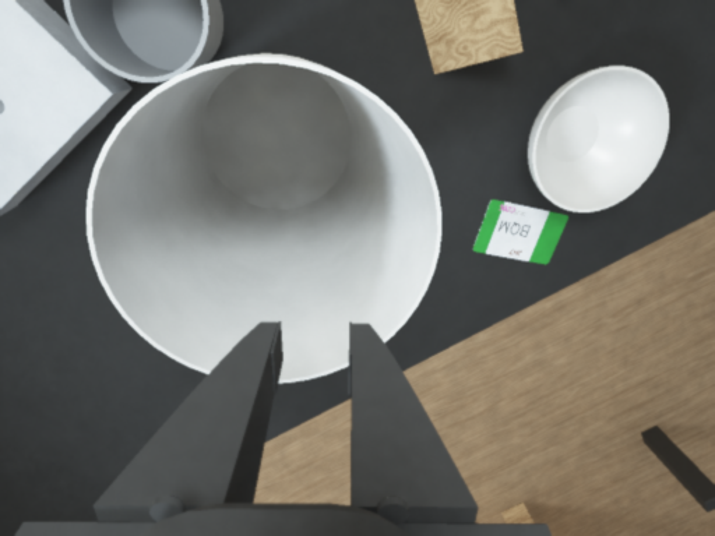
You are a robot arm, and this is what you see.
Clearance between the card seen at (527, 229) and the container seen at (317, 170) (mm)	142
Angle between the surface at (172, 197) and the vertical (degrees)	1
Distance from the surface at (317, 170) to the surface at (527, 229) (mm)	215
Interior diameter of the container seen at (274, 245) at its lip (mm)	135
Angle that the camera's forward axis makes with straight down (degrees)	27
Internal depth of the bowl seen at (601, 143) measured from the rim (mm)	43
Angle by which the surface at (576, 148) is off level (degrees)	0
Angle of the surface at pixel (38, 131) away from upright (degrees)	90
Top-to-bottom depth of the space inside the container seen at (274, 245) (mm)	230
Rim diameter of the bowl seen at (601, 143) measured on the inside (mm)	114
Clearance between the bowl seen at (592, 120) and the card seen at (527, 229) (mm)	31
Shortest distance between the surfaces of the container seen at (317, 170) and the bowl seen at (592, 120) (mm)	140
